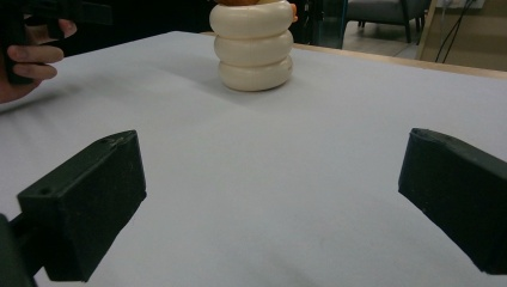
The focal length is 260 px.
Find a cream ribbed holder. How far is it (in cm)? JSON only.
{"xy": [254, 47], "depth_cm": 30.3}
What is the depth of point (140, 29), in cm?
78.8
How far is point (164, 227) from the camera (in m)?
0.170
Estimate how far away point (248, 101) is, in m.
0.318
